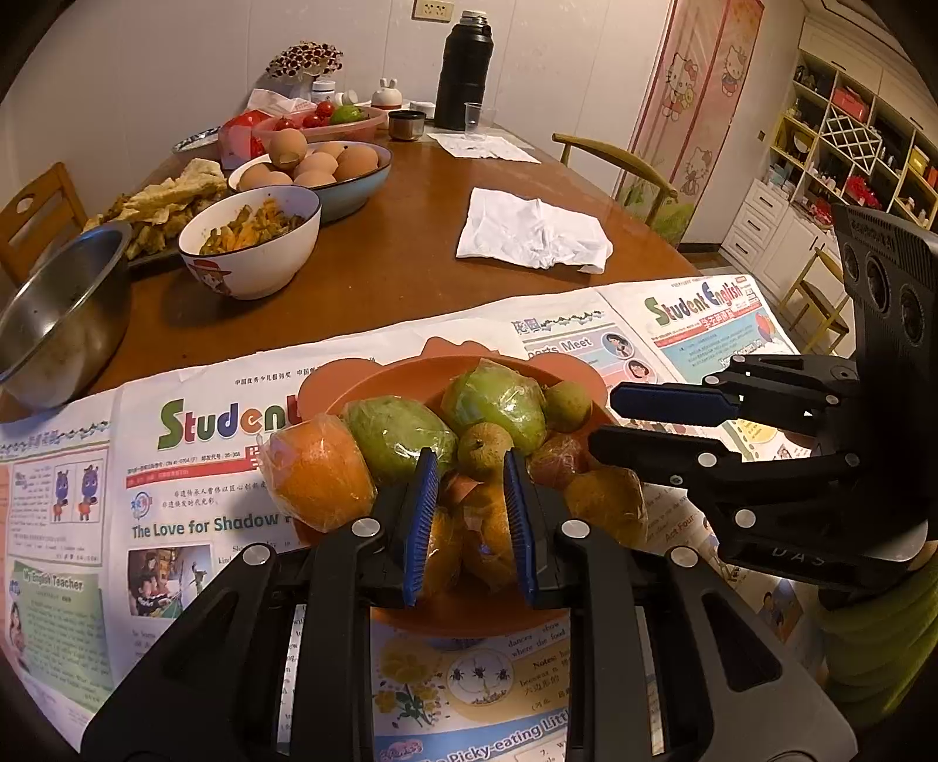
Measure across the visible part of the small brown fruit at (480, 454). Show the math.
Physical size ≈ 2.3 cm
Opposite edges: (471, 478), (494, 423)
Apparent size = √((494 − 471)² + (478 − 423)²) = 60 px
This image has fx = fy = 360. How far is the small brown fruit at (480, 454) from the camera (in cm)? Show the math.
Distance from the camera = focal length × physical size / apparent size = 360 × 2.3 / 60 = 13.8 cm
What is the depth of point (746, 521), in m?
0.07
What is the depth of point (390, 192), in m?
0.38
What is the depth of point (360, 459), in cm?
11.5
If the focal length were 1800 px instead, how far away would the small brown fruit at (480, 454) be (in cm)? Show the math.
Distance from the camera = focal length × physical size / apparent size = 1800 × 2.3 / 60 = 69.0 cm
